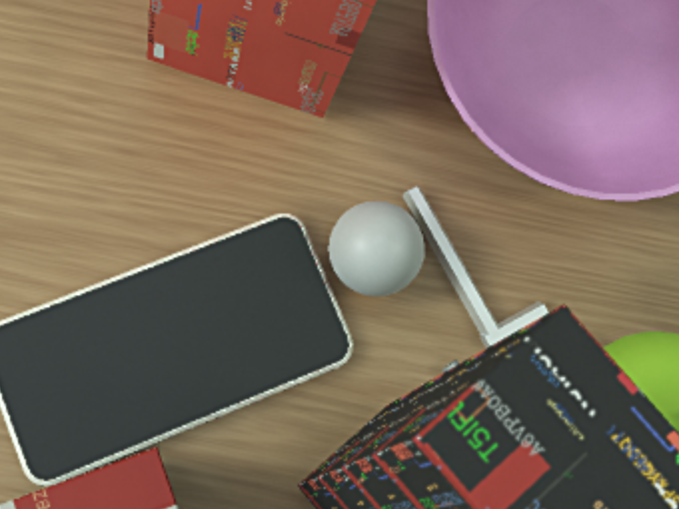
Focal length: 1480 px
- From the camera, how far is the hex key @ (464, 278)?
- Approx. 68.3 centimetres.
- the spot at (412, 508) vs the phone @ (164, 348), which is further away
- The phone @ (164, 348).
- distance the phone @ (164, 348) and the hex key @ (464, 278)
- Approx. 14.0 centimetres.
- Depth of the spot at (342, 34) from the viewer?
- Approx. 58.9 centimetres.
